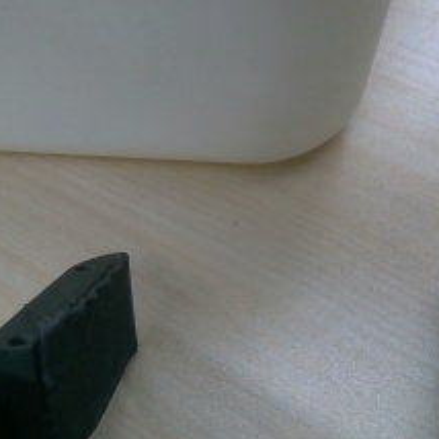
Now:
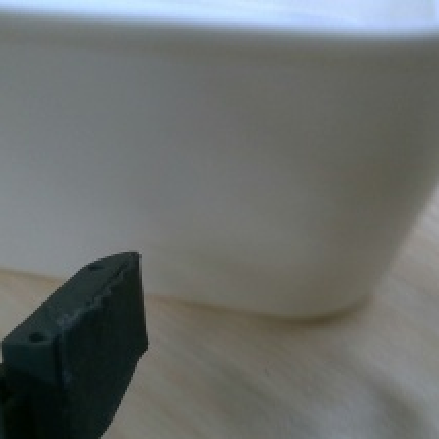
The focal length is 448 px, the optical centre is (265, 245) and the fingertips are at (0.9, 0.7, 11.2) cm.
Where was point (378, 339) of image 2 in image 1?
[354, 180]
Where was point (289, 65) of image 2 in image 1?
out of view
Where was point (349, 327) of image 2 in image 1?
[321, 171]
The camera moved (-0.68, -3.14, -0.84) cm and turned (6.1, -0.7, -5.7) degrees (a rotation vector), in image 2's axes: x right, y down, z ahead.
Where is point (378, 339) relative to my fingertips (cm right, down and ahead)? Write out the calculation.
Same point in image 1: (354, 180)
Lens distortion: small
With the camera's turn undone = (354, 180) rotated by (-6.1, 0.7, 5.7) degrees = (363, 237)
Disparity in y = 237 - 339 = -102 px
Pixels from centre = 237 - 245 = -8 px
Depth = (focal length · move down - pixels from centre · move ahead) / disparity = (448 · (-3.14) - (-8) · (-0.84)) / (-102) = (-1406.72 - 6.72) / (-102) = -1413.44 / (-102) = 13.9 cm
Right of the camera = (x - centre x) · depth / focal length = (378 - 265) · 13.9 / 448 = 3.5 cm
Down from the camera = (y - centre y) · depth / focal length = (339 - 245) · 13.9 / 448 = 2.9 cm
Offset = (right, down, depth) - fingertips = (3.5, 2.9, 13.9) - (0.9, 0.7, 11.2) = (2.6, 2.2, 2.7) cm
If I closed now, would that point be between the fingertips? no
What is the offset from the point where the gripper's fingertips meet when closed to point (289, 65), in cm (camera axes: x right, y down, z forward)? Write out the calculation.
Same point in image 1: out of view, so can't triangulate
Estimated depth ≈ 8.2 cm
Right of the camera = (x - centre x) · depth / focal length = (289 - 265) · 8.2 / 448 = 0.4 cm
Down from the camera = (y - centre y) · depth / focal length = (65 - 245) · 8.2 / 448 = -3.3 cm
Offset = (right, down, depth) - fingertips = (0.4, -3.3, 8.2) - (0.9, 0.7, 11.2) = (-0.5, -4.0, -3.0) cm
If I closed now, would that point be between the fingertips? no
